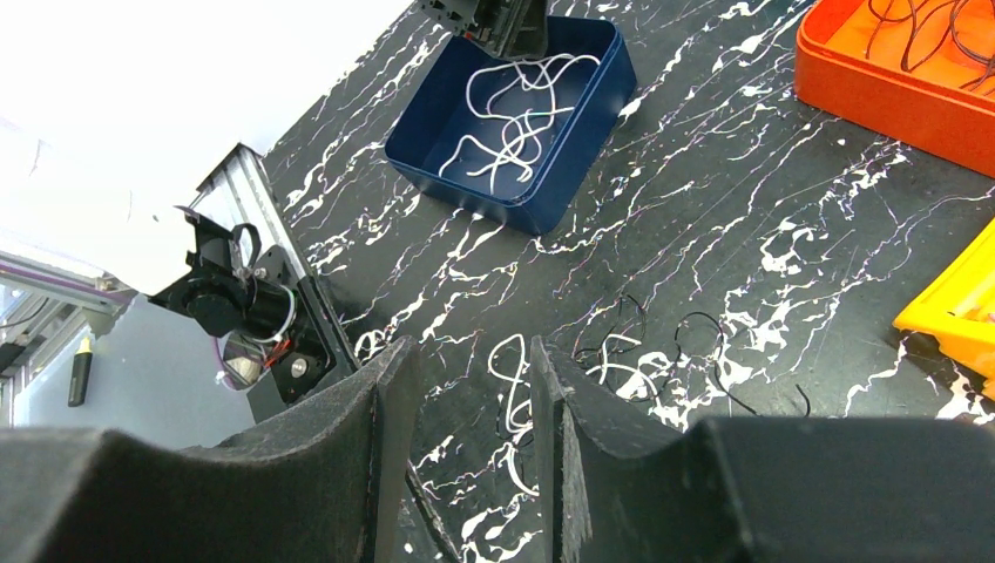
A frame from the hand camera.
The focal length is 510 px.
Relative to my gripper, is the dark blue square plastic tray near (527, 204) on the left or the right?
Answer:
right
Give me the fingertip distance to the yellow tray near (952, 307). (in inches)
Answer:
10.7
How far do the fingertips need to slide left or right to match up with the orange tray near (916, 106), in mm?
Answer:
270 to the right
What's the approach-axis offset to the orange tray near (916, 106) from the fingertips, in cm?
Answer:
20.1
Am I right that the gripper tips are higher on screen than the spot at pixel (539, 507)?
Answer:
yes
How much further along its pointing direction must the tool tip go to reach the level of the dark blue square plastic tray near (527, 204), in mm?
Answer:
230
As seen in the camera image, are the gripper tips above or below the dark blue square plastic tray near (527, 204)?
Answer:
below
